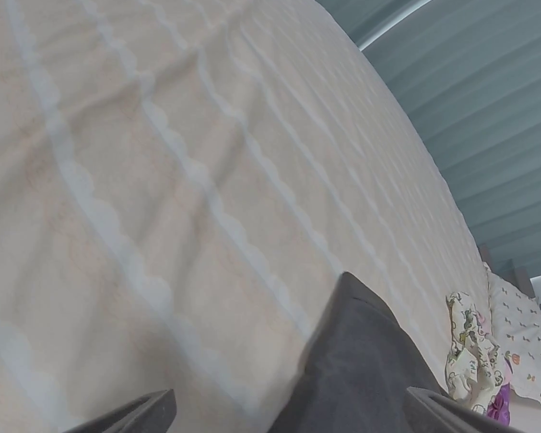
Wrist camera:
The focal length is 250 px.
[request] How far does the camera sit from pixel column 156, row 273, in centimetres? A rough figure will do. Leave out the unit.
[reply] 14
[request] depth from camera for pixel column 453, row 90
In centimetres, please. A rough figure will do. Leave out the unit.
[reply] 111
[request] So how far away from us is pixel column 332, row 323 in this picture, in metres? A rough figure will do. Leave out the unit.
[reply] 0.18
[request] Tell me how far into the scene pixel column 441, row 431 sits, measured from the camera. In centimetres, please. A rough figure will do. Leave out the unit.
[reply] 4
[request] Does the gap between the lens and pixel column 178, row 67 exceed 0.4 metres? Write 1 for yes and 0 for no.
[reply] 0
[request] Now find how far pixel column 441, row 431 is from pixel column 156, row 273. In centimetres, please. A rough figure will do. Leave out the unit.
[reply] 15
